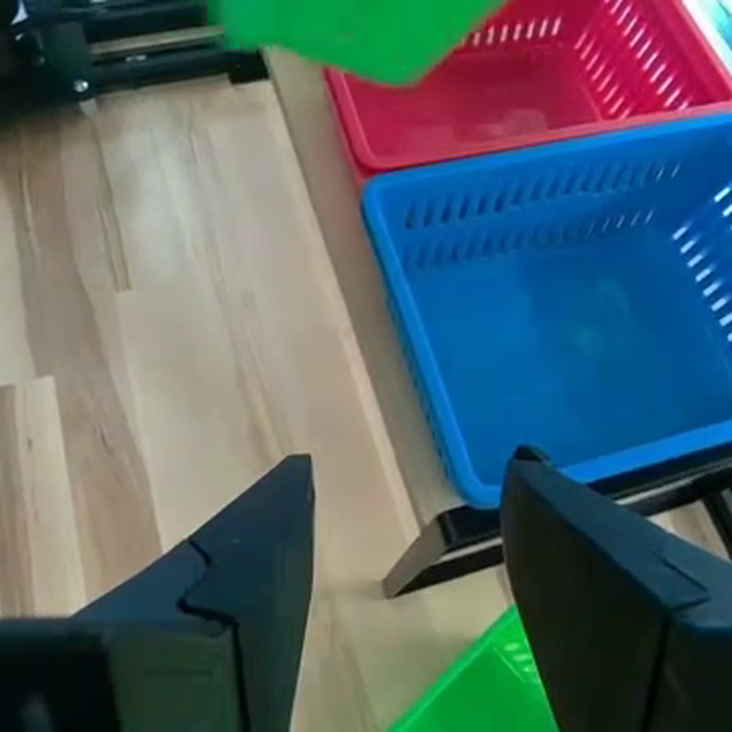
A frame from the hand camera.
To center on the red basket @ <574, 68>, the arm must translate right.
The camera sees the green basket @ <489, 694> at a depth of 35.4 cm.
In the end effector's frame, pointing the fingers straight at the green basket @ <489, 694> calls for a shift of 6.1 cm to the right and 23.4 cm down.
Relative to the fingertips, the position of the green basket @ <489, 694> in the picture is lower.
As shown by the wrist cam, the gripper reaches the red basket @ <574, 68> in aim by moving up.
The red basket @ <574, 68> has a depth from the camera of 38.3 cm.
